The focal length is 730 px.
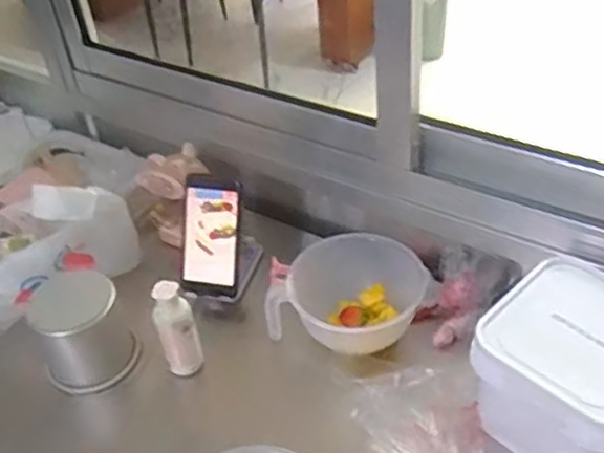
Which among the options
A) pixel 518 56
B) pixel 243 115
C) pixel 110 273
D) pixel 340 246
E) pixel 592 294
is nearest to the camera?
pixel 592 294

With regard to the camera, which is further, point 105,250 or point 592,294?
point 105,250

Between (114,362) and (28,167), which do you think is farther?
(28,167)

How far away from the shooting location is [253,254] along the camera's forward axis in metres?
0.991

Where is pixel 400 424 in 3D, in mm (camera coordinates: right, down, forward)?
(103, 207, 762)

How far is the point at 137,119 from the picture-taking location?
121.5 centimetres

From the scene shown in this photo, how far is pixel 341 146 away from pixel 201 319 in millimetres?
299

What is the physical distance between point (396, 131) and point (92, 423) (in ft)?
1.762

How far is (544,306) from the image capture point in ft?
2.372

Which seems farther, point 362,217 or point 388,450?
point 362,217

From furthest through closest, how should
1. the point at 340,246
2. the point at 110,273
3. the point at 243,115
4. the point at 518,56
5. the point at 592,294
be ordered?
the point at 518,56 → the point at 243,115 → the point at 110,273 → the point at 340,246 → the point at 592,294

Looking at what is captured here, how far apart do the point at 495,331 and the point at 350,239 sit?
0.225 m

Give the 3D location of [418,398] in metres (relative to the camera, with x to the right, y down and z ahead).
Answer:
(0.123, 0.181, 0.763)

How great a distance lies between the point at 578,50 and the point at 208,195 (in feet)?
7.055

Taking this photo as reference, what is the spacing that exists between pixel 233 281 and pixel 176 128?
0.370 metres

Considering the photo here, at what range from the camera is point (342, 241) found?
87.3 centimetres

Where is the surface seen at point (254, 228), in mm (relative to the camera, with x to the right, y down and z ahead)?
(-74, 2, 1138)

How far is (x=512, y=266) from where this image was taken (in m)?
0.881

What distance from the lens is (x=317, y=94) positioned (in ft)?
9.079

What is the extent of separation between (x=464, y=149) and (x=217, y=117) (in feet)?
1.378

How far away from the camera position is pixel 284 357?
0.887 m

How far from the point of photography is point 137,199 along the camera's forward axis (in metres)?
1.091

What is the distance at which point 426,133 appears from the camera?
0.885 meters
